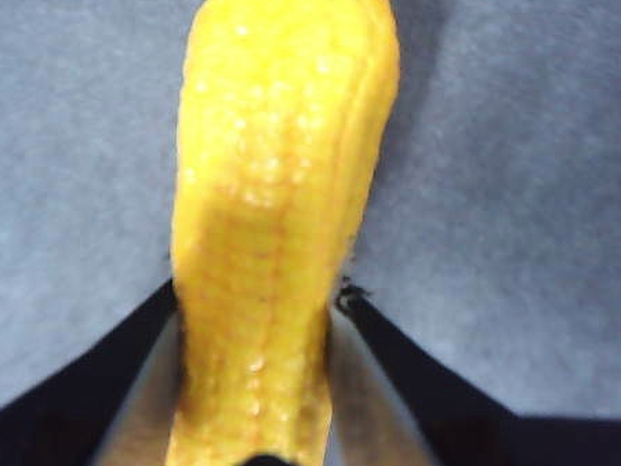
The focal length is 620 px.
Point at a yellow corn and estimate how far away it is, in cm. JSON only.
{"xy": [293, 47], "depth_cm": 10.2}
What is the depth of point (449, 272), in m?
0.15
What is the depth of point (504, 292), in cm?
14.7
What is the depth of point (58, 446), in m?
0.07
